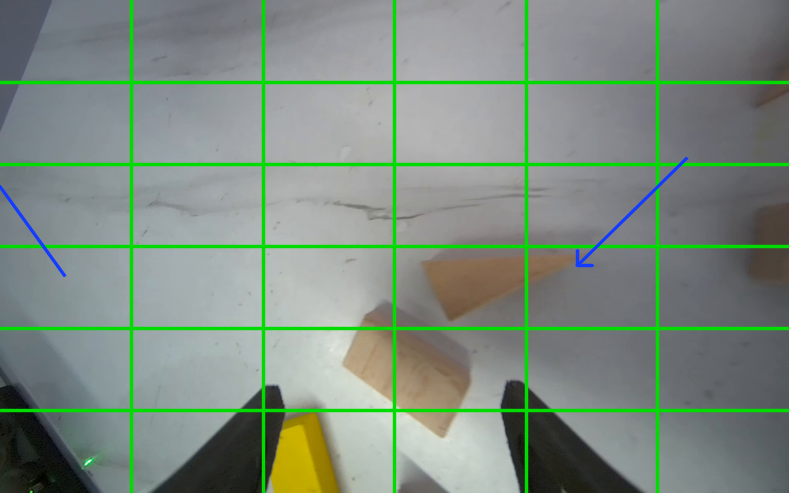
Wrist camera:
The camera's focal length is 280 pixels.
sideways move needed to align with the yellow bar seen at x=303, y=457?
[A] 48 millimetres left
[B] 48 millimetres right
[A]
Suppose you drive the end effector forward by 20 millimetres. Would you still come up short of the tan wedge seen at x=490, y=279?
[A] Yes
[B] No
[A]
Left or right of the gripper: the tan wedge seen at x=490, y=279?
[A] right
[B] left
[A]
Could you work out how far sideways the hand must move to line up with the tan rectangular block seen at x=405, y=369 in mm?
7 millimetres right
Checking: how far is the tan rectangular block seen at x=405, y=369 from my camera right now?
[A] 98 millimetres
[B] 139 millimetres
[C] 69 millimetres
[B]
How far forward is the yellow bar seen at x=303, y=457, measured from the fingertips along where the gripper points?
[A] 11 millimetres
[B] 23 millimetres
[B]
